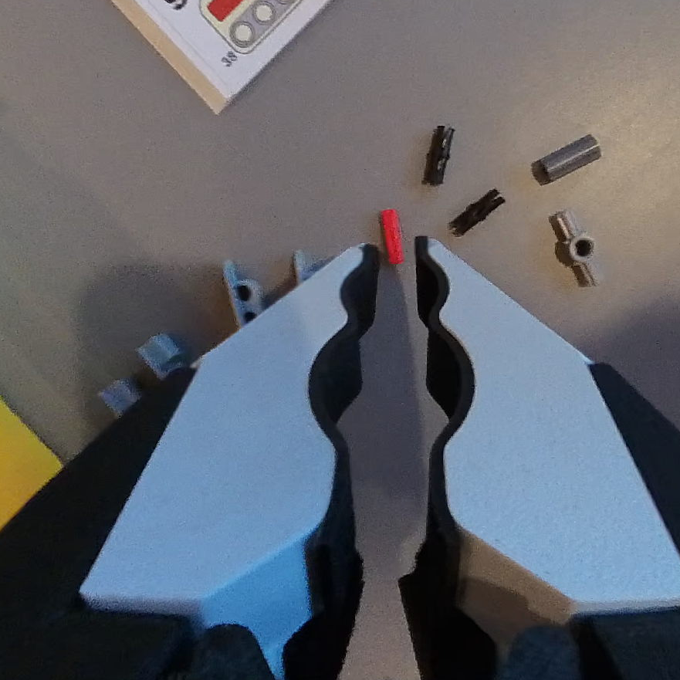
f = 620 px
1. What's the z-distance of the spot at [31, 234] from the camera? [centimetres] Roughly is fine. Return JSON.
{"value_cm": 20}
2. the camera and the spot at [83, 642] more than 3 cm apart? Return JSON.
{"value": true}
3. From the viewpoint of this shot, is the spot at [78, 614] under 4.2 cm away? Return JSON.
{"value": false}
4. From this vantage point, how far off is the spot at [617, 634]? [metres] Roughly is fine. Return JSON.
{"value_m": 0.06}
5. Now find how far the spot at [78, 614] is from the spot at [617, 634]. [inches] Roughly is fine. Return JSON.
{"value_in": 2}
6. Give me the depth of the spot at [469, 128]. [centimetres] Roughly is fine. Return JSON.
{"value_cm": 17}
